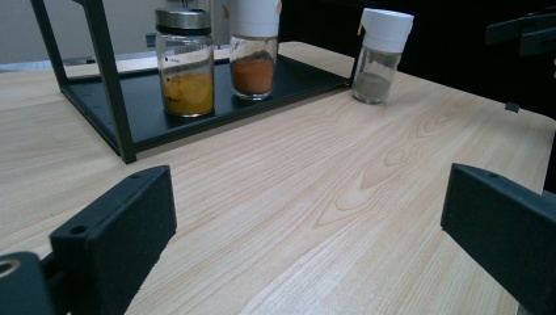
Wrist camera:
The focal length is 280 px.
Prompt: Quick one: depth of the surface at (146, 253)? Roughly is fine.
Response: That's 3 in.

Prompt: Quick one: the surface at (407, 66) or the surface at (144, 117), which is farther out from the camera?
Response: The surface at (407, 66) is farther.

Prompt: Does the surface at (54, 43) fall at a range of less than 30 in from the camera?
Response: Yes.

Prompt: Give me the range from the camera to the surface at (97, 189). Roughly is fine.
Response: 8 in, roughly.

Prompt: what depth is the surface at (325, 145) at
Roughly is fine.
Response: 13 in or so.

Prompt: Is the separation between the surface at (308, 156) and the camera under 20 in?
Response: Yes.

